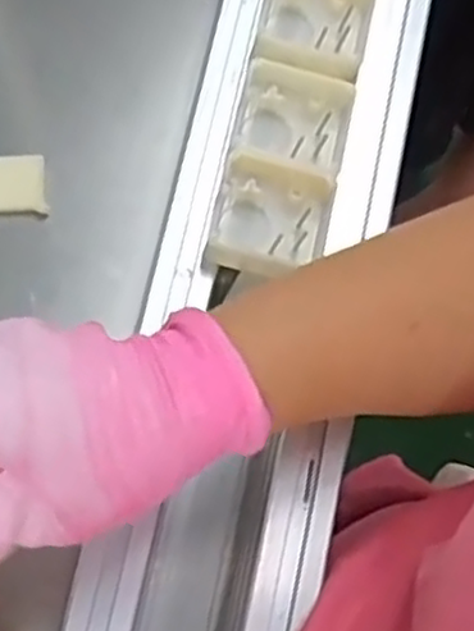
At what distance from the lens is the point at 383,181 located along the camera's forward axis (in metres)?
0.444

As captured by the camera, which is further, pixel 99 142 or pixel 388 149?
pixel 99 142

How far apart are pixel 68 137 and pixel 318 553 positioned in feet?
1.122

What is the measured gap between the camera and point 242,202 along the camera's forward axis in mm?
426

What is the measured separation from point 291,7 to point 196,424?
0.900 ft

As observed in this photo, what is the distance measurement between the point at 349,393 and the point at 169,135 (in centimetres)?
30.7

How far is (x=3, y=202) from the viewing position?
55.6cm

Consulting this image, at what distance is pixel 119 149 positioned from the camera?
0.586m

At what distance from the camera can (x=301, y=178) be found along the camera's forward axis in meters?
0.425

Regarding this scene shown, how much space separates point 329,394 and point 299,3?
23.9 cm

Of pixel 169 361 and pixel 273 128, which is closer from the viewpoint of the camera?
pixel 169 361

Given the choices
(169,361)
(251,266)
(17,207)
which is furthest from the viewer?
(17,207)

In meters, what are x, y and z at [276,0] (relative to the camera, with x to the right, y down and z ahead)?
(0.017, -0.157, 0.470)

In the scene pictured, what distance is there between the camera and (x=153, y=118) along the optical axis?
0.591m

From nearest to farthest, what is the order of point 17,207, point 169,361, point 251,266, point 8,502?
point 8,502 → point 169,361 → point 251,266 → point 17,207

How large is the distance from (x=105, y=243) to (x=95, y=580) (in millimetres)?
252

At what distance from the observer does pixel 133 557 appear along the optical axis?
0.367 m

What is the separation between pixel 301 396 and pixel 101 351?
0.253 feet

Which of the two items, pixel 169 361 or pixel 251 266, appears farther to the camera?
pixel 251 266

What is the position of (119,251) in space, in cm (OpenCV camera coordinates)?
(-7.4, -3.9, 54.9)

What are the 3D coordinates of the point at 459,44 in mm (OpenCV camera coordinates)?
(287, -352, 1251)

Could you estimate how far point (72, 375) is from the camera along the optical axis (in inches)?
10.42

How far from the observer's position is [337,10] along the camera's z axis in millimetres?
470
